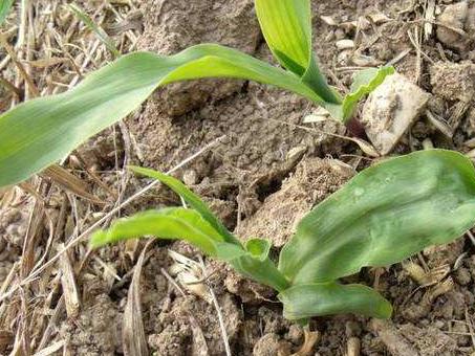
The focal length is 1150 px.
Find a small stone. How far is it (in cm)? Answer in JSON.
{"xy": [392, 111], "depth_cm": 36.2}
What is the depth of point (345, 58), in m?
0.39
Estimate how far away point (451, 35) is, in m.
0.38
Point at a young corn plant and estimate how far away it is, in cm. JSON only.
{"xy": [342, 229], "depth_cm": 33.2}
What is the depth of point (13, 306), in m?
0.38
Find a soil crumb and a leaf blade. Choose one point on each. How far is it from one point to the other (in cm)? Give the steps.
Soil crumb: at (295, 199), depth ≈ 35.5 cm
Leaf blade: at (388, 215), depth ≈ 33.0 cm
Difference in the image plane ≈ 2.8 cm
Depth difference = 35.5 - 33.0 = 2.5 cm
Total distance = √(difference in the image plane² + depth difference²) = √(2.8² + 2.5²) = 3.8 cm
